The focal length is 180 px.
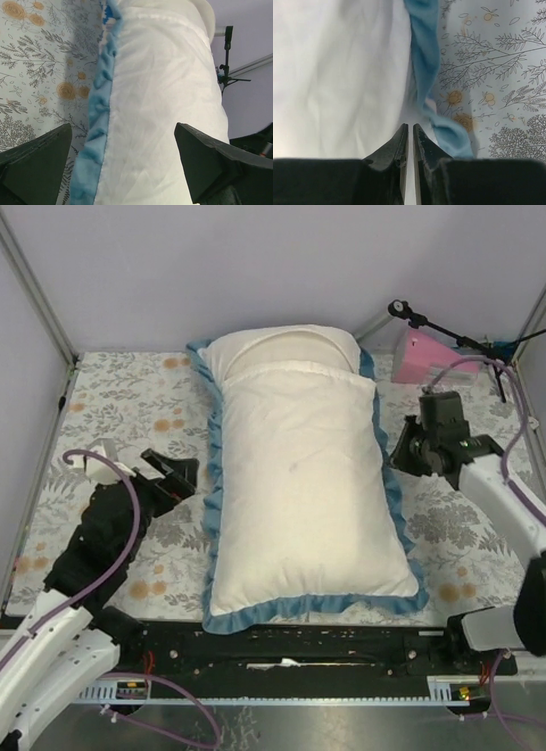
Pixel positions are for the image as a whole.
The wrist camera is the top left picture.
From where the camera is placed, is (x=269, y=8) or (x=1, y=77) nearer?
(x=1, y=77)

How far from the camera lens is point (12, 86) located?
0.971 ft

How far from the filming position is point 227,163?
0.251 ft

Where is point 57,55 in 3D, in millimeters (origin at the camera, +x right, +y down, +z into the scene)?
(-164, -97, 372)

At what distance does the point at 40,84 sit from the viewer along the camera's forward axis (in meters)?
0.329

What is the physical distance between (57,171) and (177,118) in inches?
8.34

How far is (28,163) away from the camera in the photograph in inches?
3.18

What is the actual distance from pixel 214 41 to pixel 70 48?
60.1 cm

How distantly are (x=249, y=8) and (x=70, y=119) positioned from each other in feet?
2.204

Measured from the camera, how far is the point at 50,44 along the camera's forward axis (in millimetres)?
370

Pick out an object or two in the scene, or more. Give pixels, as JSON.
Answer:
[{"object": "blue edging", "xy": [99, 106]}]

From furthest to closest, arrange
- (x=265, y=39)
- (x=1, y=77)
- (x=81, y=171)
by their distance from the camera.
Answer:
(x=265, y=39) > (x=1, y=77) > (x=81, y=171)

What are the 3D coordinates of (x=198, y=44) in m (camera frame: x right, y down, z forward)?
(0.125, -0.117, 0.377)

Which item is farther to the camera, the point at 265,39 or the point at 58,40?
the point at 265,39

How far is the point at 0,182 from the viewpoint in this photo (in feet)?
0.205

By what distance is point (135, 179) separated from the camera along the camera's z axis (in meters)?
0.244

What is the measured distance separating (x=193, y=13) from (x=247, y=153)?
0.394 m

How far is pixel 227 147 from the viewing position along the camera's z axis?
9.3 cm
